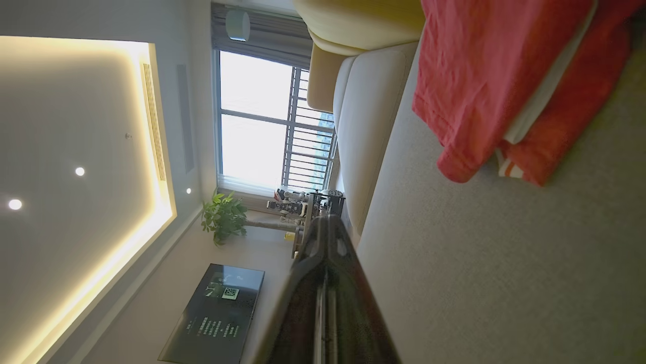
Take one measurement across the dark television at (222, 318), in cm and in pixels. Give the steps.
Physical size ≈ 74.9 cm
Endpoints: (185, 308), (248, 326)
Size in pixels = √((248 - 185)² + (326 - 308)²) = 66 px
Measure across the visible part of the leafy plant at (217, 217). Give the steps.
Physical size ≈ 63.5 cm
Endpoints: (202, 217), (246, 219)
Size in pixels = √((246 - 202)² + (219 - 217)²) = 44 px
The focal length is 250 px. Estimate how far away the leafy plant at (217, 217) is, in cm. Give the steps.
Depth = focal length · physical size / size in pixels = 250 · 63.5 / 44 = 360.8 cm
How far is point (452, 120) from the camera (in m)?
0.186
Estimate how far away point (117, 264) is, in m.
2.705
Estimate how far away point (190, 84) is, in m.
3.542
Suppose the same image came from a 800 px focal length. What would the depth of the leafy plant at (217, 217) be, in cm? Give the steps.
Depth = focal length · physical size / size in pixels = 800 · 63.5 / 44 = 1154.5 cm
